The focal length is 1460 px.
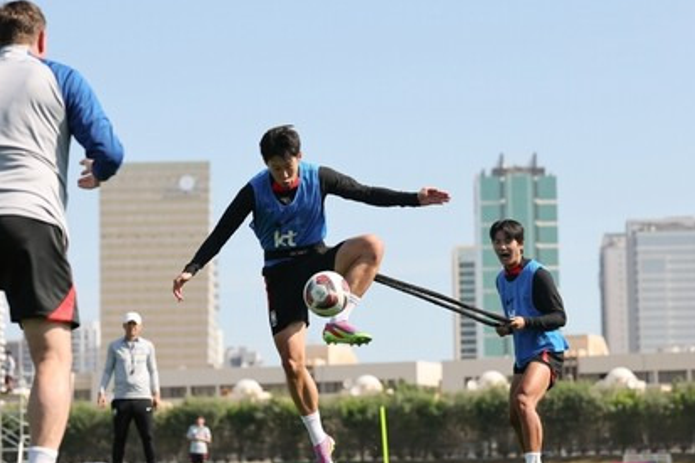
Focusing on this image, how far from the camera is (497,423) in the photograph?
67.7 meters

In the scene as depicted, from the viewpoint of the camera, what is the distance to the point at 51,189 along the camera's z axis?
6.46 meters

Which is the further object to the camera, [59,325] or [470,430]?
[470,430]

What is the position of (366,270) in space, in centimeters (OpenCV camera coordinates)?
(13, 28, 1065)

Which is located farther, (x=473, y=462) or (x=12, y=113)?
(x=473, y=462)

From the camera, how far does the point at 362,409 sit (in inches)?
2728

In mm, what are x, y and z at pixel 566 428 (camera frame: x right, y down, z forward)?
(10074, 9069, 67227)

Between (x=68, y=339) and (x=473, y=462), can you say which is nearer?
(x=68, y=339)

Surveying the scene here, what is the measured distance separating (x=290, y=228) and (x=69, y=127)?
414cm

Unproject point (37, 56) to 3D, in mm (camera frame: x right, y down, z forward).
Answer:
(-1453, -821, 6839)

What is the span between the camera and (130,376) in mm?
17999

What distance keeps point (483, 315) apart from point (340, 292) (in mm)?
2591

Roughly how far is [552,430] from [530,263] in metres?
56.3

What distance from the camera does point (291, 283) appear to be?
10729 mm

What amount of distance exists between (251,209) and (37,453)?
475 centimetres

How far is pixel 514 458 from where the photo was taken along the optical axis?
6714 centimetres

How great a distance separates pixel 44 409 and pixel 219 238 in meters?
4.89

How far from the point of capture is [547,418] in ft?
221

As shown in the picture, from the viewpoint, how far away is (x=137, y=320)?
17.9 m

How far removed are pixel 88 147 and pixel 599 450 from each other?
63.5 m

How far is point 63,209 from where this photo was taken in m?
6.55
